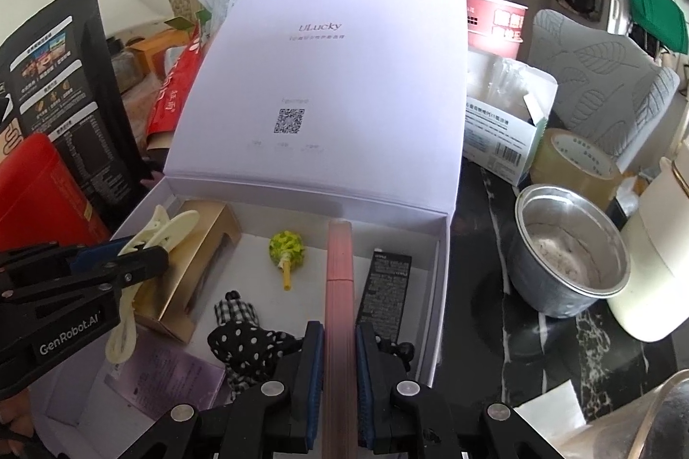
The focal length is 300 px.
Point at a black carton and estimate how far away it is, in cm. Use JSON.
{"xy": [387, 291], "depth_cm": 17.2}
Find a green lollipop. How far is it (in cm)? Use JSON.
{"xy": [287, 249], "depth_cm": 19.5}
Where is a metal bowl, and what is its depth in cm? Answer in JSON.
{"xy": [567, 251], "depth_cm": 19.1}
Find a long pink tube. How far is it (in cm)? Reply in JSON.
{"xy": [339, 308], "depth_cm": 12.8}
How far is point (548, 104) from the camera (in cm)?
20.4
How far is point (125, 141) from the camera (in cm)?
22.6
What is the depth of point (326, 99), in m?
0.178
